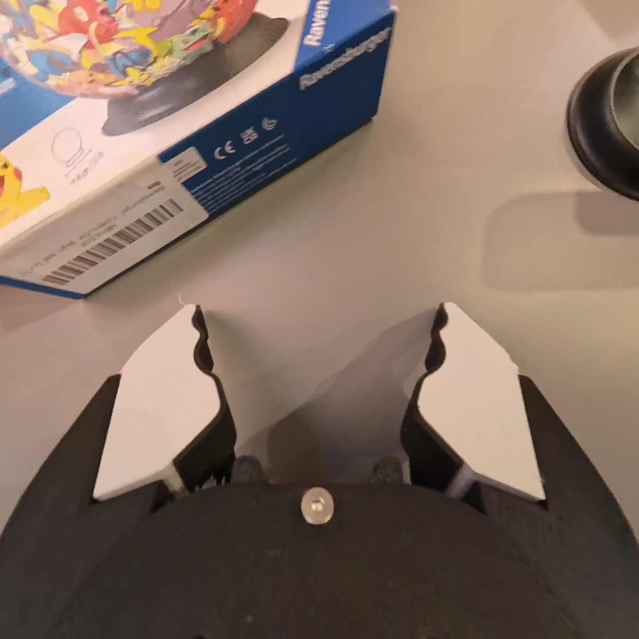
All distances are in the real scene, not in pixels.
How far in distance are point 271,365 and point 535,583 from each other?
0.114m

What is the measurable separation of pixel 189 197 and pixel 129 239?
35mm

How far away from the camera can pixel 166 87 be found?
0.103 metres

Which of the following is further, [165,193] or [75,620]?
[165,193]

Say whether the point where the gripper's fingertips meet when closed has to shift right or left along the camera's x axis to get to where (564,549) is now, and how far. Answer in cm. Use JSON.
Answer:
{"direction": "right", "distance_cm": 4.2}

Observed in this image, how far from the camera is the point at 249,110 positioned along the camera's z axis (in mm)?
105

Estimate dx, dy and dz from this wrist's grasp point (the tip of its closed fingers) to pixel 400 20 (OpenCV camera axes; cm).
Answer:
(4.8, -16.7, 1.6)

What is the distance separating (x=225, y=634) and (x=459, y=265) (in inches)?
6.01

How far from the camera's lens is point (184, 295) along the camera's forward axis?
0.469 ft

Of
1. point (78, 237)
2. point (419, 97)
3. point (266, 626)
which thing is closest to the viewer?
point (266, 626)

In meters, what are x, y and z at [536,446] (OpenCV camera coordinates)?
(0.050, 0.030, 0.062)

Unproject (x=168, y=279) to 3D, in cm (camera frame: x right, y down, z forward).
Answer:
(-8.1, -2.2, 14.4)

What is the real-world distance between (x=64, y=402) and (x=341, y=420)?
14.2cm

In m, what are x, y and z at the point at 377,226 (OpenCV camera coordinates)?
(0.031, -0.050, 0.145)

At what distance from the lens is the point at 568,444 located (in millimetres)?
63

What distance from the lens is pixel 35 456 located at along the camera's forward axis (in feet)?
0.442

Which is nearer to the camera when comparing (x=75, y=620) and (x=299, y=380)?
(x=75, y=620)

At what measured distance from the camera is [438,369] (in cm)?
8.3

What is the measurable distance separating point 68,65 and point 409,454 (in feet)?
0.616

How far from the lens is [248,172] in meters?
0.132

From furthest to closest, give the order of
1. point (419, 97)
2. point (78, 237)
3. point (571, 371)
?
point (419, 97) > point (571, 371) > point (78, 237)

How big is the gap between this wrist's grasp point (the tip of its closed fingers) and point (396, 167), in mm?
85

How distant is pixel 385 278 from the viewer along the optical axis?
14.1 cm

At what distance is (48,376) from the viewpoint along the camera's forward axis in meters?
0.140

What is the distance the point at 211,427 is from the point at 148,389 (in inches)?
0.99

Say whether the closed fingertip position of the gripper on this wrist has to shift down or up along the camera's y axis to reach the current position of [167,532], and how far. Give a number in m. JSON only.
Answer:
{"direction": "down", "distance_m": 0.047}

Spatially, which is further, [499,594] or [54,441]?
[54,441]
